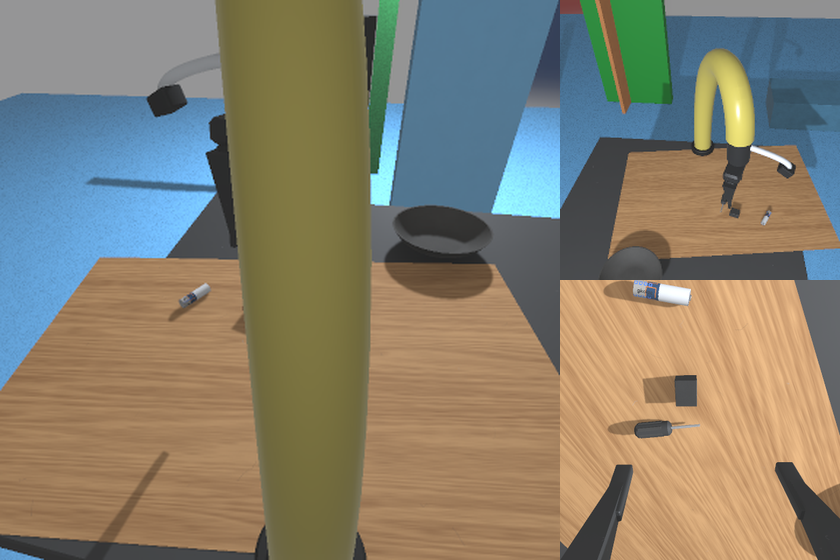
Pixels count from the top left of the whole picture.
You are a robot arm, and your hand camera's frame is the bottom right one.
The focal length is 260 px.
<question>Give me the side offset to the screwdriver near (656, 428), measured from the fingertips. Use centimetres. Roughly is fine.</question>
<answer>4 cm to the left.</answer>
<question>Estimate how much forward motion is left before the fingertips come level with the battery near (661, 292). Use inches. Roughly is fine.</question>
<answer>Around 5 in.</answer>
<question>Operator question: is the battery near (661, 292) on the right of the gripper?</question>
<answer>Nope.</answer>
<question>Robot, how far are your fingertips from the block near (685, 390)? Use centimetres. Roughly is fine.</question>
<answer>Around 11 cm.</answer>
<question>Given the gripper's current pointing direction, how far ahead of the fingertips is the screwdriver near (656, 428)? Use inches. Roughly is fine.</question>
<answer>Around 4 in.</answer>
